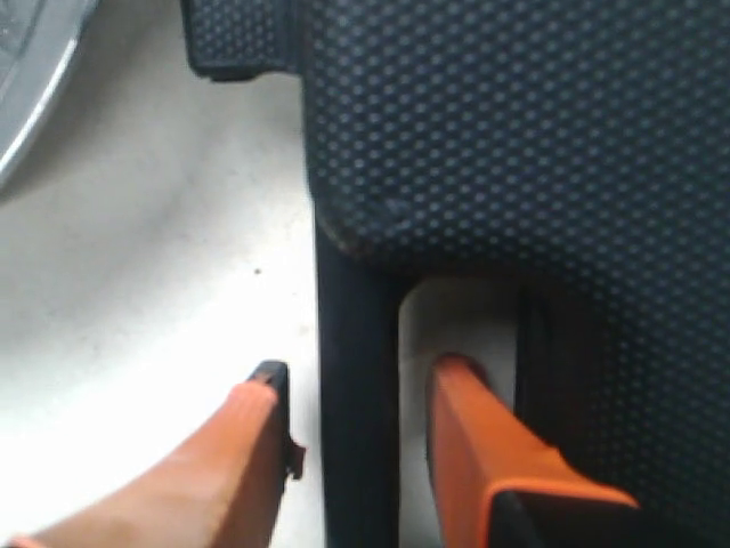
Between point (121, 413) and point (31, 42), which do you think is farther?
point (121, 413)

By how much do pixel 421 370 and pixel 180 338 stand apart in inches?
2.34

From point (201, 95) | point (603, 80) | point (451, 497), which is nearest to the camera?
point (603, 80)

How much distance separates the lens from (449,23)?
76 millimetres

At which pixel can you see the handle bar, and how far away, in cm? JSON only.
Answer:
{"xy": [356, 456], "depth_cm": 11.1}

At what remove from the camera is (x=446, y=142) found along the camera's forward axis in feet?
0.261

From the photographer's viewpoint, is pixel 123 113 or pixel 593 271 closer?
pixel 593 271

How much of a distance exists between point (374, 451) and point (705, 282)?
0.216 feet

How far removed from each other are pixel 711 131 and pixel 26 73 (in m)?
0.102

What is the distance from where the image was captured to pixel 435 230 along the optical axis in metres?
0.082

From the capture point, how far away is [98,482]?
150 millimetres

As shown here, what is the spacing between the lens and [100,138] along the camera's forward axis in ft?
0.428

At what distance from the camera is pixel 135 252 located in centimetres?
13.5

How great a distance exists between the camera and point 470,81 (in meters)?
0.077

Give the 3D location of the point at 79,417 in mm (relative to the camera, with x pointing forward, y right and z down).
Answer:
(146, -73, 43)

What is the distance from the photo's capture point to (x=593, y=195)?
3.16 inches

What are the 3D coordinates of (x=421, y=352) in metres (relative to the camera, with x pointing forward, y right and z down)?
(0.133, 0.014, 0.024)

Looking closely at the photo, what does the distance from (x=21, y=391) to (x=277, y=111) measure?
98 millimetres
